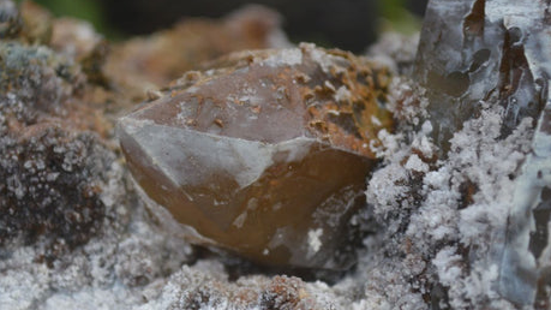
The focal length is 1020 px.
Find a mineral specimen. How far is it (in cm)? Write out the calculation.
Pixel: (263, 153)
Opposite edges: (133, 174), (388, 124)
Span in pixels = √((388 − 133)² + (174 − 124)²) = 260 px
Actual span ≈ 3.0 cm
Distance from the camera = focal length × actual span ÷ span in pixels = 1020 × 3.0 ÷ 260 = 11.8 cm
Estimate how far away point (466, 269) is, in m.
0.109
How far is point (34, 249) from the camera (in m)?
0.125
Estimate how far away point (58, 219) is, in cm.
12.5
